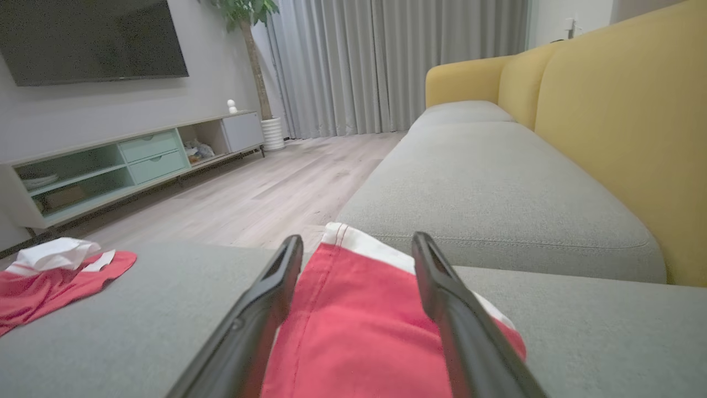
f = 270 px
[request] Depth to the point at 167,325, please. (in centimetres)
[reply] Around 28.1cm.
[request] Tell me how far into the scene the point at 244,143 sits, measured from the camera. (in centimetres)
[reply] I'd estimate 273.1cm.
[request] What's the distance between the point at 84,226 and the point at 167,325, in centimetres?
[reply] About 218.4cm apart.
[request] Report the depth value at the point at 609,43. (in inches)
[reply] 25.3in from the camera.
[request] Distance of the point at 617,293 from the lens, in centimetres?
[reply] The camera is 25.7cm from the point at 617,293.
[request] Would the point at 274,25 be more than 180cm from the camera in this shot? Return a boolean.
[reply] true
